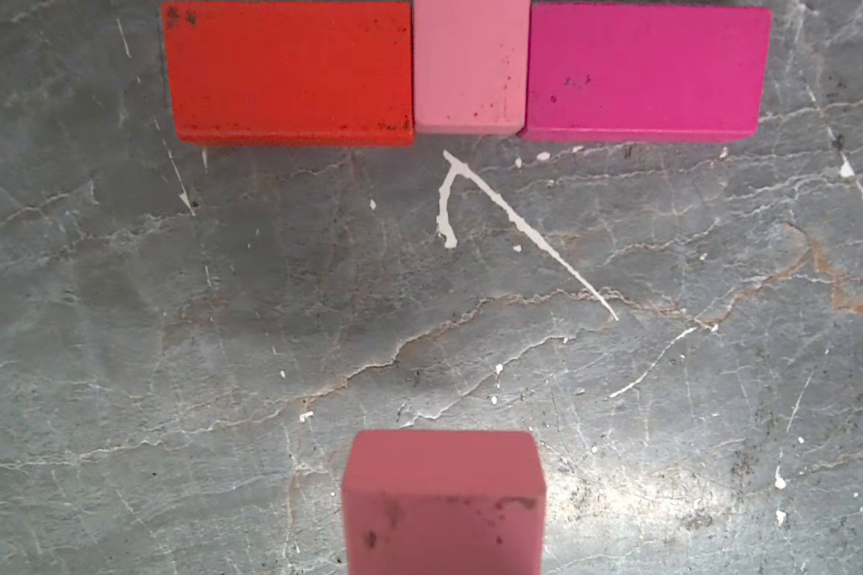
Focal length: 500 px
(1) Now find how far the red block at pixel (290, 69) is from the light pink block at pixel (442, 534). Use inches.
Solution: Approx. 4.4 inches
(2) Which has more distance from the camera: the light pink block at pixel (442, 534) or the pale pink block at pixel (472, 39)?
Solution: The pale pink block
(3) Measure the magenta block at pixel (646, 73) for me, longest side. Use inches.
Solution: Approx. 2.3 inches
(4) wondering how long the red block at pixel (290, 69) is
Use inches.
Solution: Approx. 2.4 inches
